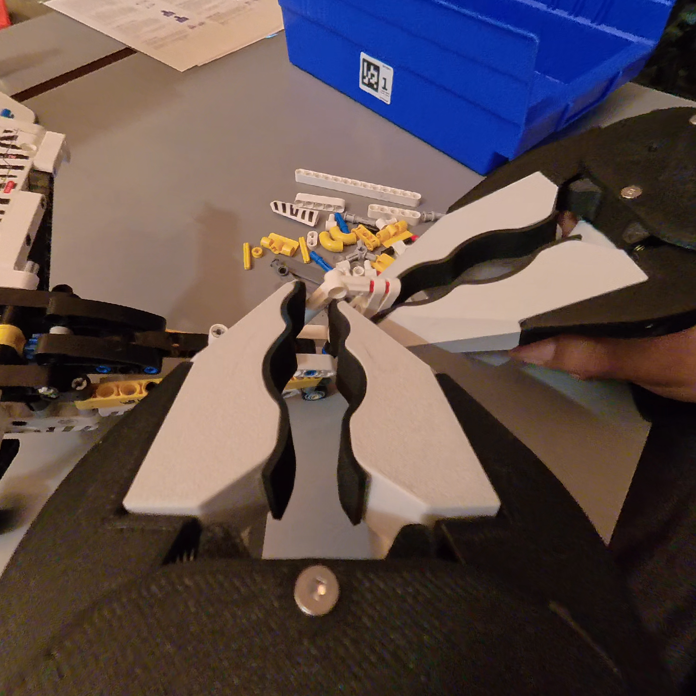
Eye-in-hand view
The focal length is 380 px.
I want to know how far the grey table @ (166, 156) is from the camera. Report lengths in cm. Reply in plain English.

Looking through the camera, the grey table @ (166, 156) is about 31 centimeters away.

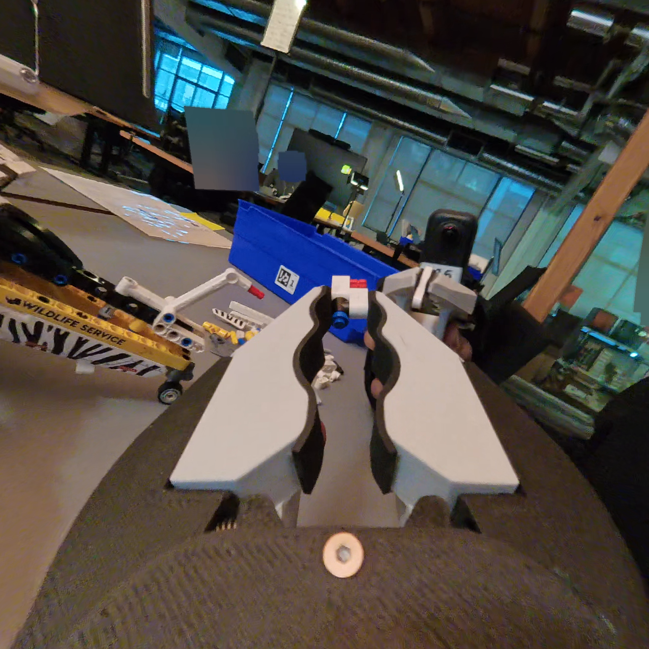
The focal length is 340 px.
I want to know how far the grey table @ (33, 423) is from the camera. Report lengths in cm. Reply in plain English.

Looking through the camera, the grey table @ (33, 423) is about 18 centimeters away.

